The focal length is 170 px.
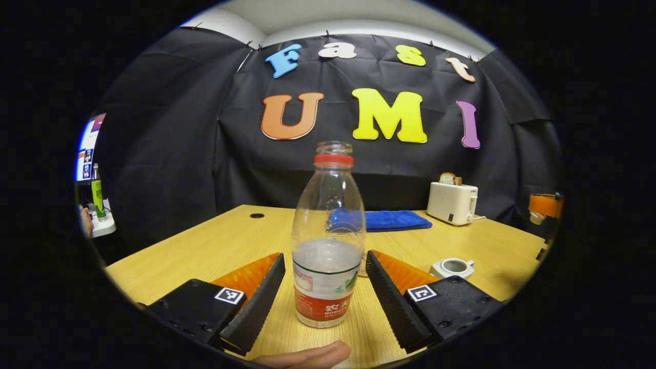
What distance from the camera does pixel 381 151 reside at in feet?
2.003

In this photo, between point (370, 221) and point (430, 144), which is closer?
point (370, 221)

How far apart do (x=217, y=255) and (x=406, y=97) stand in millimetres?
917

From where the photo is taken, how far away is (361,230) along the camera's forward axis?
106 mm

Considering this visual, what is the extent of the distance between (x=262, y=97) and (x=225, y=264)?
2.669 feet

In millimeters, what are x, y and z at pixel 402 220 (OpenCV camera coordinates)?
(228, 118, 447)

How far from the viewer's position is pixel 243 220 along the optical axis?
0.451 meters

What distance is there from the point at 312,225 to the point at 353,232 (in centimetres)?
2.7

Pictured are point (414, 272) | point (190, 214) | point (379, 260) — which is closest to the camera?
point (414, 272)

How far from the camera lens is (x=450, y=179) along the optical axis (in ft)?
1.619

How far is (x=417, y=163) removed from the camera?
59.8cm

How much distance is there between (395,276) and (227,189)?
2.551 ft

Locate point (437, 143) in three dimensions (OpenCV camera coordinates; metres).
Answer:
(0.495, -0.219, 0.584)

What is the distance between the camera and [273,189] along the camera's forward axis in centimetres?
66.1

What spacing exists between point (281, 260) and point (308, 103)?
716 millimetres

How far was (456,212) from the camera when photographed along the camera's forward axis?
16.23 inches

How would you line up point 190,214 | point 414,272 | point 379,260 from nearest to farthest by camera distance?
point 414,272, point 379,260, point 190,214

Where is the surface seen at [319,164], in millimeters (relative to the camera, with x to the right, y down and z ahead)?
(-5, -17, 107)

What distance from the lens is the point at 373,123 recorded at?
0.609 m

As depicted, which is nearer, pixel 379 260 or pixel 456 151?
pixel 379 260

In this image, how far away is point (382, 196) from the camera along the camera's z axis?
2.071 ft

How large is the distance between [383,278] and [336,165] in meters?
0.098

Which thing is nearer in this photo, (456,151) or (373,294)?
(373,294)
